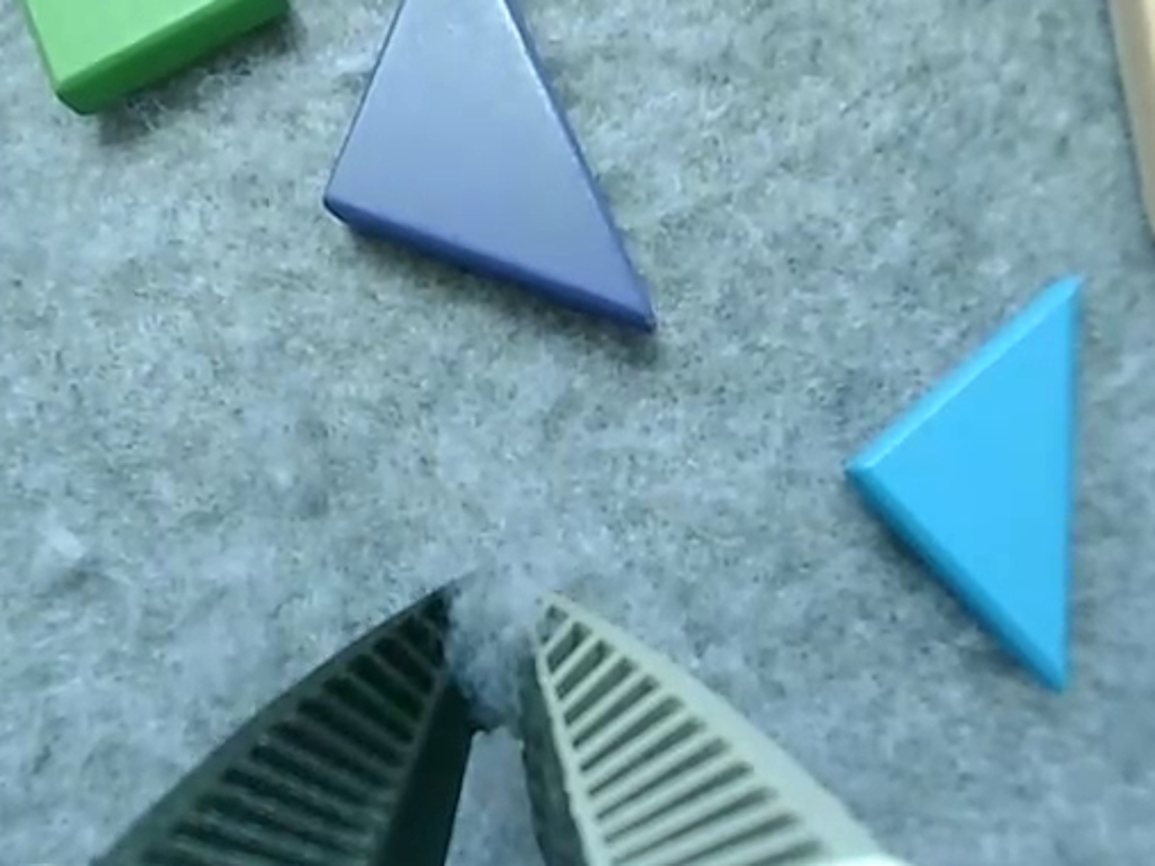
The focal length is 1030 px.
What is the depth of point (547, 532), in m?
0.134
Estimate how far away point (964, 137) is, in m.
0.130
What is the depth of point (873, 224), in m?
0.131
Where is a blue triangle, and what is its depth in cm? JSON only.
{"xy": [461, 165], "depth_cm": 13.1}
